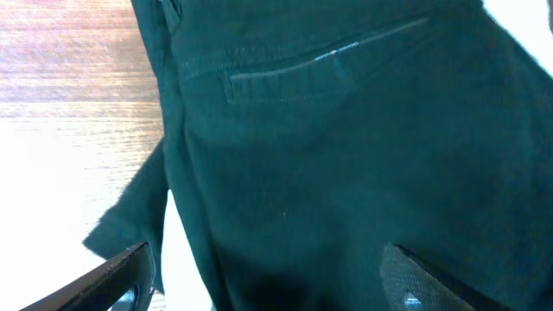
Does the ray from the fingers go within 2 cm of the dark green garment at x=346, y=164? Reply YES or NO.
NO

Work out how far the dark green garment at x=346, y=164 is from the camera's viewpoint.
17.5 cm

